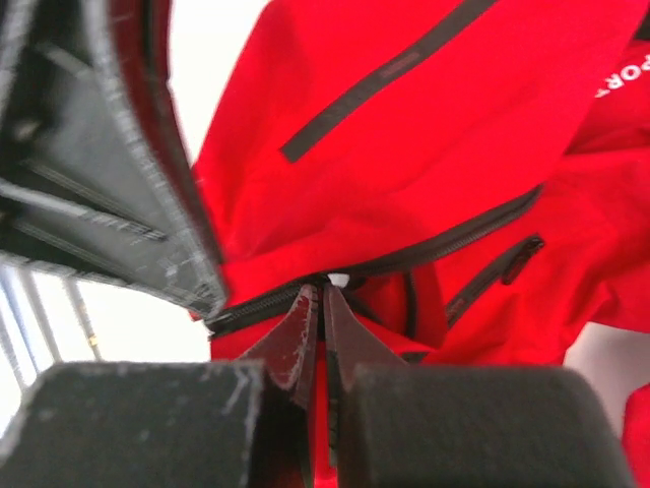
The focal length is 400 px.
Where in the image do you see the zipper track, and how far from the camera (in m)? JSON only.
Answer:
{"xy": [456, 239], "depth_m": 0.199}

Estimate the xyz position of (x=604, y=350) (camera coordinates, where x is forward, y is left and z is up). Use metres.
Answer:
(0.286, -0.203, -0.076)

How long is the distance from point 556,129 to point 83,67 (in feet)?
0.729

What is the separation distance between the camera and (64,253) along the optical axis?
126 mm

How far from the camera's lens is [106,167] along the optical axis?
0.384 feet

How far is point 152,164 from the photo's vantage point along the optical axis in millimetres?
114

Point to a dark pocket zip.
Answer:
(390, 73)

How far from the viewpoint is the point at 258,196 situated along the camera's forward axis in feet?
0.906

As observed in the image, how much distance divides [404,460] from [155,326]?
0.301 meters

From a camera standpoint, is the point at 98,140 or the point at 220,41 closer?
the point at 98,140

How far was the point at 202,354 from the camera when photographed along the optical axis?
0.294 metres

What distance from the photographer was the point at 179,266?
0.136m

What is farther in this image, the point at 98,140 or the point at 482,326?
the point at 482,326

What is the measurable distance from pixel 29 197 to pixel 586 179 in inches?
11.24

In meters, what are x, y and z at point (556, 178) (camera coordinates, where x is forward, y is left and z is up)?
(0.256, -0.150, 0.045)

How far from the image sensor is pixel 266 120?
0.277m

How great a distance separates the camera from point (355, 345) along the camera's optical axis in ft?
0.291

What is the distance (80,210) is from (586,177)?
0.896ft

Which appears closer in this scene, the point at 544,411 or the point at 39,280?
the point at 544,411
